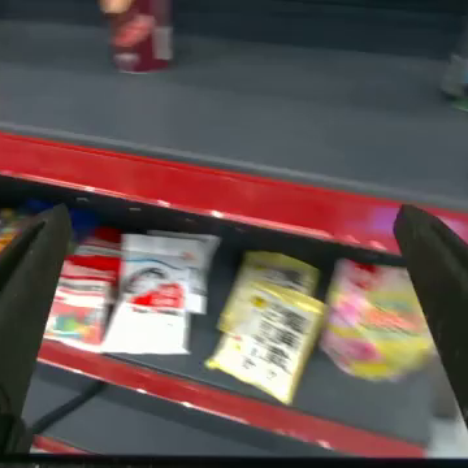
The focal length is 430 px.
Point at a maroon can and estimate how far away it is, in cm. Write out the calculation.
Location: (141, 31)
Endpoints: (111, 36), (172, 36)
Span in the image = 172 − 111 = 61 px
True span ≈ 7.0 cm
Depth = focal length × true span / span in the image = 430 × 7.0 / 61 = 49.3 cm
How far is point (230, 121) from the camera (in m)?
0.411
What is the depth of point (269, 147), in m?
0.371
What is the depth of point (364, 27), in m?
0.527
